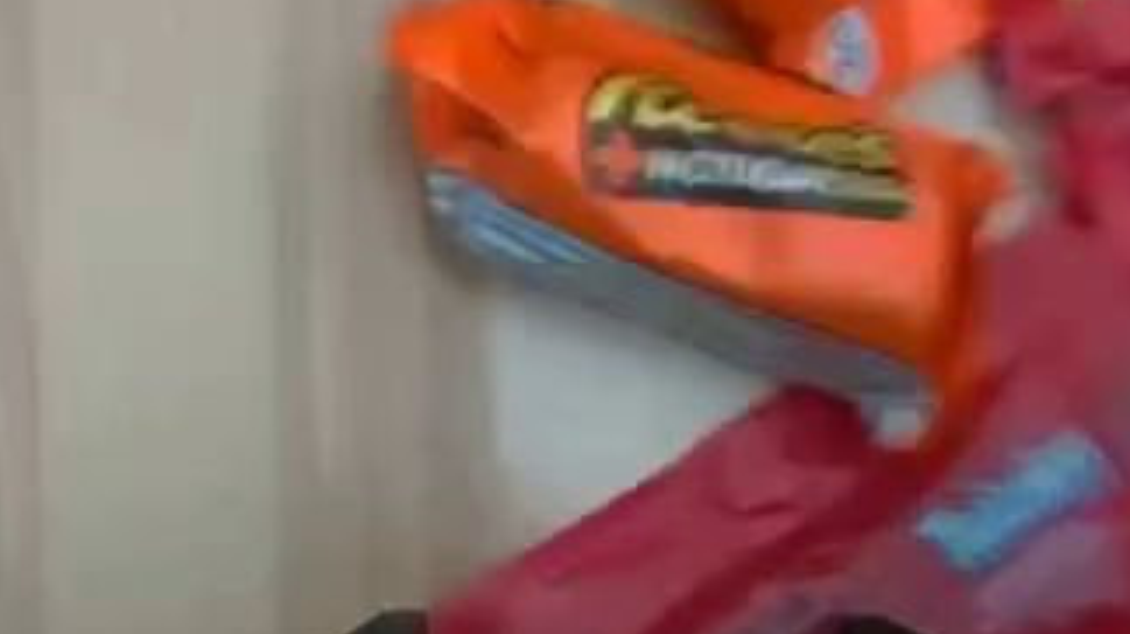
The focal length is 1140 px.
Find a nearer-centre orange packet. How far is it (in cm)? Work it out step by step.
Position in the image: (701, 194)
Edge pixels: (406, 80), (972, 304)
Apparent size = sqrt((972 - 406)**2 + (304 - 80)**2) = 609 px
Real size ~ 6.2 cm
Depth = focal length * real size / apparent size = 1140 * 6.2 / 609 = 11.6 cm
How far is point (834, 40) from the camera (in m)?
0.122
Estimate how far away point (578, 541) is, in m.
0.120
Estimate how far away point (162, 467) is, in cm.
12.0
